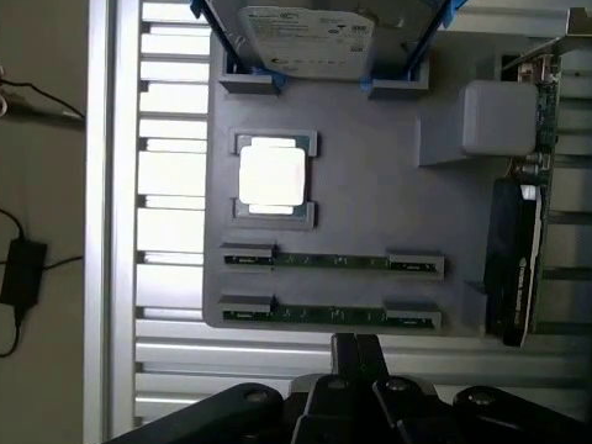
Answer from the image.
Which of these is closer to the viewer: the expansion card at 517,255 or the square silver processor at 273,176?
expansion card
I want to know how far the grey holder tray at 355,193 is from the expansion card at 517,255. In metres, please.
0.112
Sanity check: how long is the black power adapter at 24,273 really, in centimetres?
18.0
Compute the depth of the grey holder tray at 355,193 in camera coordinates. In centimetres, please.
32.7
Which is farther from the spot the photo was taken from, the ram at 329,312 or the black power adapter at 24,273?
black power adapter
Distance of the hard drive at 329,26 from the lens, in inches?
8.7
